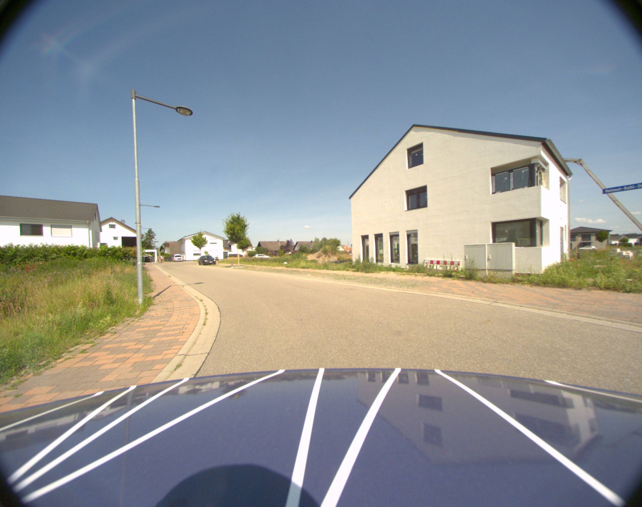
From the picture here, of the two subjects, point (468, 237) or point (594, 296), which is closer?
point (594, 296)

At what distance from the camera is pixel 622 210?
443 inches

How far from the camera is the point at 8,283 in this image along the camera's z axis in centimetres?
1135

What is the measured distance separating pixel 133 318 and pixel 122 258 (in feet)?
64.6

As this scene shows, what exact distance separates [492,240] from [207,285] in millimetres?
15216

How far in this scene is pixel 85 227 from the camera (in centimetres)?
2740

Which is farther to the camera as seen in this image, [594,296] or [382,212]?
[382,212]

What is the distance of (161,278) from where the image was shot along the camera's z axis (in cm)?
1638

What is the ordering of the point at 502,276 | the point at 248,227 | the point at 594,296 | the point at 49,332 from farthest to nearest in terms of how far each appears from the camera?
the point at 248,227 → the point at 502,276 → the point at 594,296 → the point at 49,332

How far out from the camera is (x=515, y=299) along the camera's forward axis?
6.40 m

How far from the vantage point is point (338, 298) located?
772cm

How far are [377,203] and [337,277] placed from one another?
7.95 meters

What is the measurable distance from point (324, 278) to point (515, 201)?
10.0 meters

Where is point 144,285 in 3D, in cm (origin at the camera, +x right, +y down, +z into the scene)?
(-811, 133, 1029)

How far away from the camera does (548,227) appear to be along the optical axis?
11.3 m

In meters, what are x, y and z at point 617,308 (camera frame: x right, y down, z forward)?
(6.73, 1.19, 5.13)

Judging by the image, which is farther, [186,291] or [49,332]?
[186,291]

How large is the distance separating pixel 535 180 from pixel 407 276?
23.8ft

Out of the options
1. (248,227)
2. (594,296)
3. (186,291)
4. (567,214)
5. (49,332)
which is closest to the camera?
(49,332)

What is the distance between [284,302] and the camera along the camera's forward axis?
292 inches

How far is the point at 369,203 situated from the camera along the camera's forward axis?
18000 mm

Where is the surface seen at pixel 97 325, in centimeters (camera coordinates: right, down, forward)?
(-500, 154, 502)

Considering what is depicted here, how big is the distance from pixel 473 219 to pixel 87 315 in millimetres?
15821
